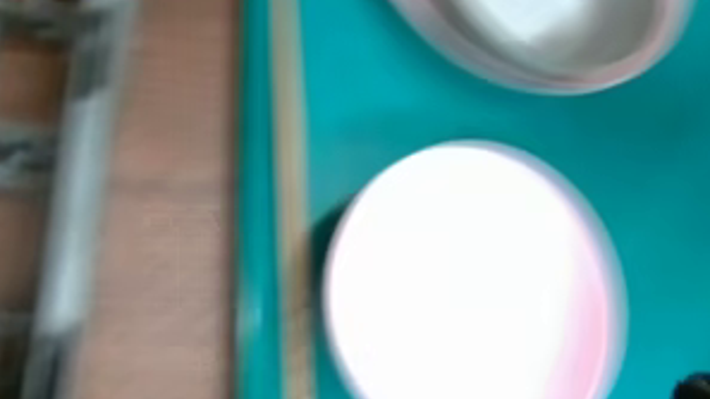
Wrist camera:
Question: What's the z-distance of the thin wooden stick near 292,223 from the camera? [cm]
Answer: around 32.9 cm

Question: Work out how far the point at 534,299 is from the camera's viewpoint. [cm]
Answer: around 32.3 cm

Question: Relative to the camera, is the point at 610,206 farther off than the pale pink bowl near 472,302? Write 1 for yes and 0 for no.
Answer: 1

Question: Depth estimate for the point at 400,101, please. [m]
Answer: around 0.366 m

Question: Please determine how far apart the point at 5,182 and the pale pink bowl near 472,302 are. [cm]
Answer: around 18.7 cm

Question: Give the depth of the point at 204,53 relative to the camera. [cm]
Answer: around 33.8 cm

